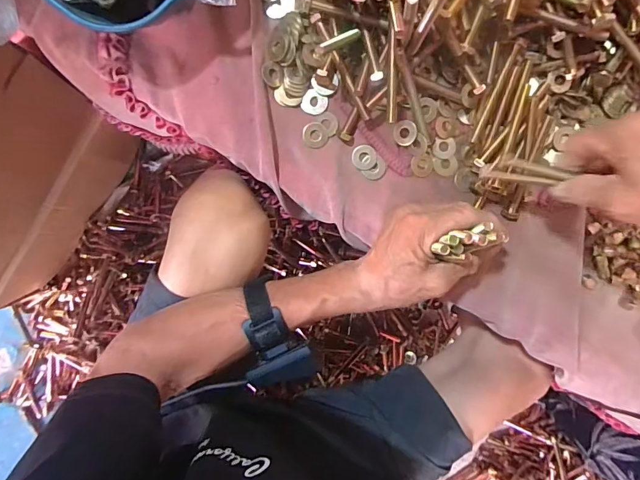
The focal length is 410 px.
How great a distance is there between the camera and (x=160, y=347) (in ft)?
1.189

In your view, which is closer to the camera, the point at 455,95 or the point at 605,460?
the point at 455,95

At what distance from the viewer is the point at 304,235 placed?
0.812 metres

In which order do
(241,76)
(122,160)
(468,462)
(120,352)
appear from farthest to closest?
(468,462) → (122,160) → (241,76) → (120,352)

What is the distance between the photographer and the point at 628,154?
11.14 inches

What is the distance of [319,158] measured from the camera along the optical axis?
1.353ft

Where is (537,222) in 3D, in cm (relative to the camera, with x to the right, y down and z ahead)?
(23.0, -2.0, 44.5)

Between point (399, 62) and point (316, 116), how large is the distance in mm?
94

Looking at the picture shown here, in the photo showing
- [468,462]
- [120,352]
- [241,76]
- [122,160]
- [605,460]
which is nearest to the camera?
[120,352]

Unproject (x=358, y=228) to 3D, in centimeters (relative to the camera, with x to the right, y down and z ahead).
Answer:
(4.0, -1.3, 43.8)

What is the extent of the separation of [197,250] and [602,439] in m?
0.702

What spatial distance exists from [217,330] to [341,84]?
25.7cm

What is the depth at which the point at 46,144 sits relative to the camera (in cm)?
56.0

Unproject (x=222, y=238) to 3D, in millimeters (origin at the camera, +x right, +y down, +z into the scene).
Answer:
(-92, -2, 386)

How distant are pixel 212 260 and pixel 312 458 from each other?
0.642 ft

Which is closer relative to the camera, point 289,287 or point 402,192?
point 289,287

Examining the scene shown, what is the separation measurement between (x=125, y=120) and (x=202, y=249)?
0.952 feet

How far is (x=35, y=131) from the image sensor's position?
524 millimetres

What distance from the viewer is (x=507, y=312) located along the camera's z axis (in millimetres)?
462

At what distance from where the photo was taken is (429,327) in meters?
0.887

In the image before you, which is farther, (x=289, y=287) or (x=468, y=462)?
(x=468, y=462)

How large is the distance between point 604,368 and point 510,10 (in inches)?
15.61

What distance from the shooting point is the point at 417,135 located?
0.407 meters
